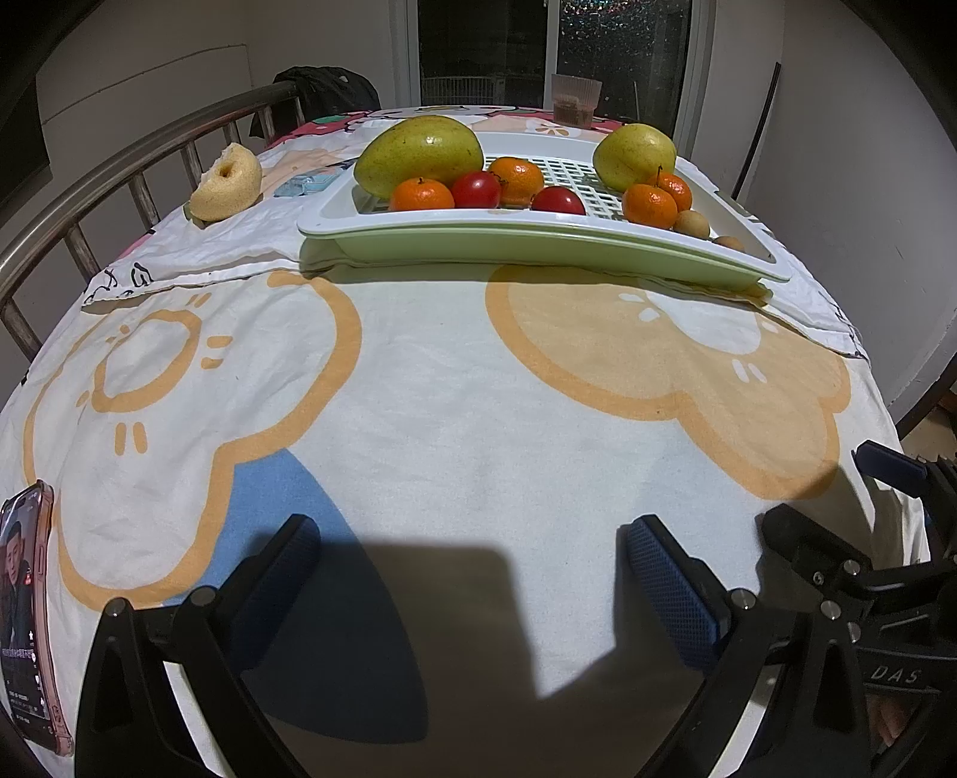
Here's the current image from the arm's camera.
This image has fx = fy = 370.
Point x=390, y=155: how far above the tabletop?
5.6 cm
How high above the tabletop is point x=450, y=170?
4.3 cm
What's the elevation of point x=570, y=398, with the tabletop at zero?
0.0 cm
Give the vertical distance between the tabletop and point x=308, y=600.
0.0 cm
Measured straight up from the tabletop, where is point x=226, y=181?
4.4 cm
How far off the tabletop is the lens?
11.2 cm
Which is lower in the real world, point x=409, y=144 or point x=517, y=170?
point x=517, y=170
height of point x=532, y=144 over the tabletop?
2.6 cm
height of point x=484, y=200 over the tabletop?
3.0 cm
